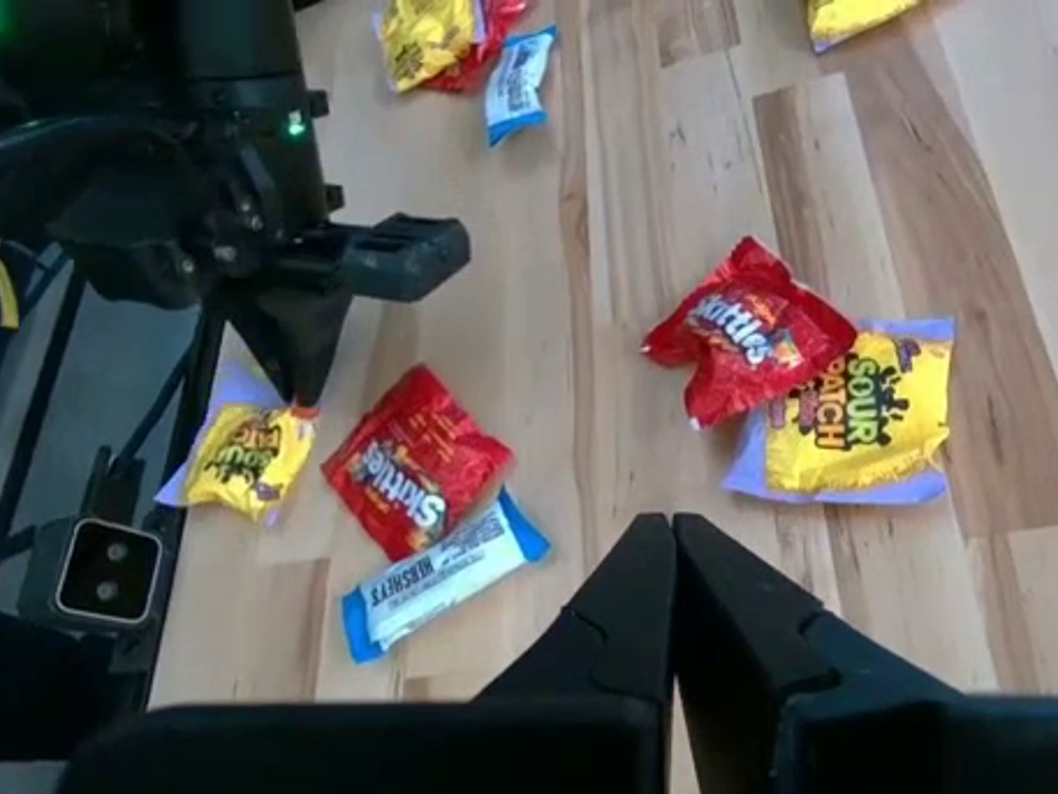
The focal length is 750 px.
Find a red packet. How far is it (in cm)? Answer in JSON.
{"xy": [415, 464], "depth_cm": 33.9}
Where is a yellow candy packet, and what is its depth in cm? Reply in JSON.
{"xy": [857, 427], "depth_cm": 27.4}
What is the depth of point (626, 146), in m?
0.385
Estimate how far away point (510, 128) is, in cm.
39.7
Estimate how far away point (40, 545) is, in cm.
33.5
